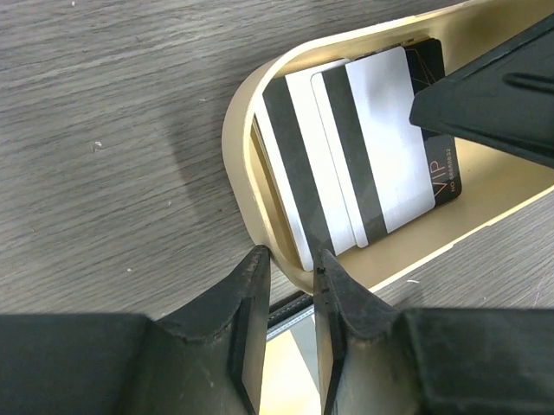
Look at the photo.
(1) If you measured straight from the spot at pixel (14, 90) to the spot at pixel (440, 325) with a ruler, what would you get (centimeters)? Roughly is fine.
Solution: Roughly 16 cm.
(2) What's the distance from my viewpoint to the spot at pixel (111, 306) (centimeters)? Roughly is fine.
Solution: Roughly 16 cm.
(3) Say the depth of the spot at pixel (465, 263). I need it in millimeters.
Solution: Roughly 236 mm.
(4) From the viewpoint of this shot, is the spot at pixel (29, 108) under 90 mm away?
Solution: Nope.
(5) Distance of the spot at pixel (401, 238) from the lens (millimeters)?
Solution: Roughly 185 mm.
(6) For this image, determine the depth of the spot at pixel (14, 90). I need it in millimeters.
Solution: Roughly 134 mm.
